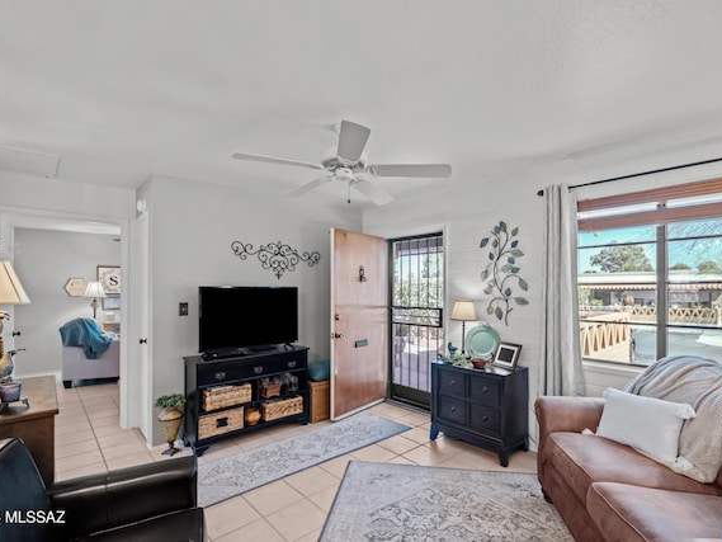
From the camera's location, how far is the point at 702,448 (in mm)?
1947

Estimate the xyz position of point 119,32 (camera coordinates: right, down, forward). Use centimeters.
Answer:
(-95, -94, 152)

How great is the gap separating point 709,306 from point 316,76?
2887 mm

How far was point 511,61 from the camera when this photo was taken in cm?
173

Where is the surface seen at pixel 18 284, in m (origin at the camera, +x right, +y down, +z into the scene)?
(-1.99, 0.08, 2.24)

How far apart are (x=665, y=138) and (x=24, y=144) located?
434 centimetres

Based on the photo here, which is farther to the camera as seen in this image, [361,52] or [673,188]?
[673,188]

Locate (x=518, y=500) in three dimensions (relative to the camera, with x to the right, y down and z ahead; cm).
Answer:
(104, 151, 254)

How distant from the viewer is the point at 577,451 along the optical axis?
7.08ft

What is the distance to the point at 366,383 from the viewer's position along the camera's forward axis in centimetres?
441

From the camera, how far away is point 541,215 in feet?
10.8

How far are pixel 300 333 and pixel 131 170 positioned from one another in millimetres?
2300

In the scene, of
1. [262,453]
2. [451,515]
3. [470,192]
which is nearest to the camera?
[451,515]

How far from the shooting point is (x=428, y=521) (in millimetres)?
2332

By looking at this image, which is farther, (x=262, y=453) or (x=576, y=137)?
(x=262, y=453)

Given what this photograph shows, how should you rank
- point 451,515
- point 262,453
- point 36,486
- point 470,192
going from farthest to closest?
point 470,192, point 262,453, point 451,515, point 36,486

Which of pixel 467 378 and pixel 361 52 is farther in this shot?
pixel 467 378

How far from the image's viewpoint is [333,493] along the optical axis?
8.72 ft

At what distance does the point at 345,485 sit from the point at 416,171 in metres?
2.23

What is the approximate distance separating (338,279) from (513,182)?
194 centimetres

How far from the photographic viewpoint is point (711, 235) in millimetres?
2567

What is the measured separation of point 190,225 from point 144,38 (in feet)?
7.21

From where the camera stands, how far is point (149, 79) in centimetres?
185
